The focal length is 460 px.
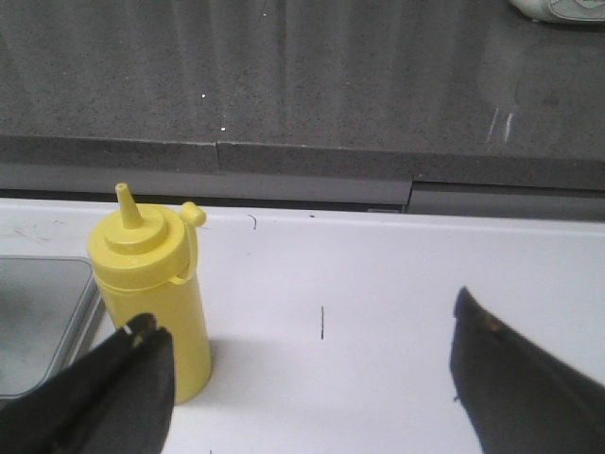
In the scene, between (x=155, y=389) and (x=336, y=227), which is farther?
(x=336, y=227)

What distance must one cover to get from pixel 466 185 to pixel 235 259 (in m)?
0.28

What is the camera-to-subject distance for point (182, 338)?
33.1cm

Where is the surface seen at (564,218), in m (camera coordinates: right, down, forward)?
(0.319, 0.003, 0.566)

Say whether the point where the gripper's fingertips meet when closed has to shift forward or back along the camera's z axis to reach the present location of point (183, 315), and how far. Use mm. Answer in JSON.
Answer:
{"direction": "forward", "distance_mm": 201}

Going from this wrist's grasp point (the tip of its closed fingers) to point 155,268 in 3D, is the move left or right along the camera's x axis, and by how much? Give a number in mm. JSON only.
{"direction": "left", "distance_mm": 88}

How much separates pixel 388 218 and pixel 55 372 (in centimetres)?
37.2

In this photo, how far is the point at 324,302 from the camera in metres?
0.46

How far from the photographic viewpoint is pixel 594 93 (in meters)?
0.61

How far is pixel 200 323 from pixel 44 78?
446 millimetres

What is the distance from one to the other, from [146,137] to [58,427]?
472 mm

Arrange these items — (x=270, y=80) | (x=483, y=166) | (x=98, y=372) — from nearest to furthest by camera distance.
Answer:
(x=98, y=372) → (x=483, y=166) → (x=270, y=80)

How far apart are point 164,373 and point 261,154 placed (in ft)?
1.35

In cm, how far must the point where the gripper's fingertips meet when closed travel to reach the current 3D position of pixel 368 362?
31.3

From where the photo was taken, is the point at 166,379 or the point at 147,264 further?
the point at 147,264

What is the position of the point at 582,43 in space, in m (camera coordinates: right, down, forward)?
(0.453, -0.275, 0.750)

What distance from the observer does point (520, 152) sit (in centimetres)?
50.1

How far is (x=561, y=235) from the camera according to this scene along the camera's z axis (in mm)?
540

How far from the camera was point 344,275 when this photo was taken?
48.6 centimetres

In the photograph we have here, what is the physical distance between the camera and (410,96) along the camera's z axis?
0.59 metres

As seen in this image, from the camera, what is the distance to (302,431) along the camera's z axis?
1.187 feet

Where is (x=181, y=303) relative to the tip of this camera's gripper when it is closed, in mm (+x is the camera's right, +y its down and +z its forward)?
(-81, 25, 192)

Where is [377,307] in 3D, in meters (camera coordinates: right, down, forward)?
(0.076, 0.090, 0.456)

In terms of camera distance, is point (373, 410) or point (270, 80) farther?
point (270, 80)

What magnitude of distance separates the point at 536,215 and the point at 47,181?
1.920 ft

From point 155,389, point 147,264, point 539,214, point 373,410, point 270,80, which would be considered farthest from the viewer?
point 270,80

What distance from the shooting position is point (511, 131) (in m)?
0.53
